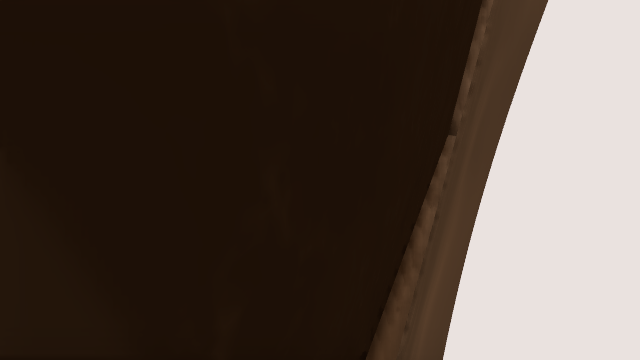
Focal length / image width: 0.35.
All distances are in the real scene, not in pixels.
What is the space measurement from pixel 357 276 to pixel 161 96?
0.437 meters

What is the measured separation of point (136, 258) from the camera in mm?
95

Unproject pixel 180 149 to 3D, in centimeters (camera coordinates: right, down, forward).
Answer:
(-5.8, -1.3, 10.0)

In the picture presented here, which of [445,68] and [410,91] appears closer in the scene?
[410,91]

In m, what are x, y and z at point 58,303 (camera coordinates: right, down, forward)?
(-0.084, 0.040, 0.077)

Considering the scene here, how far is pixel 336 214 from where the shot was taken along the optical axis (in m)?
0.276

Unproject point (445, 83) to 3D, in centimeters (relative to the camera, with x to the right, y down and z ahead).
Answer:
(56.8, -43.6, 108.9)

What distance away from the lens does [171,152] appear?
97 mm

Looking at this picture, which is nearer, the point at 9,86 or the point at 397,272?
the point at 9,86

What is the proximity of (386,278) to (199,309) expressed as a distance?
86.1 cm

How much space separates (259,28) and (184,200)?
0.298 feet

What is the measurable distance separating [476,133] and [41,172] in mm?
106

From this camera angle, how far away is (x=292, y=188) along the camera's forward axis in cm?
18.2

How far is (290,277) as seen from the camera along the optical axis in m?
0.214

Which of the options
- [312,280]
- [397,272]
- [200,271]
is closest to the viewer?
[200,271]

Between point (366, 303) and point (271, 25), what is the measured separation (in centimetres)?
64.7

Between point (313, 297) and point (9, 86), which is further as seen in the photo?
point (313, 297)

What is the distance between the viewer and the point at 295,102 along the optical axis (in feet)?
0.525

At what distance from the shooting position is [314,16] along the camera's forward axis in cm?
15.6

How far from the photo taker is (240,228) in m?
0.143

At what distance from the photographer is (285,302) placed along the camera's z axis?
217 millimetres

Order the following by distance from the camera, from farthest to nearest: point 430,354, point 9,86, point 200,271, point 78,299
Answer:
point 200,271, point 78,299, point 9,86, point 430,354

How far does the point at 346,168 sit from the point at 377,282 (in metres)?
0.549
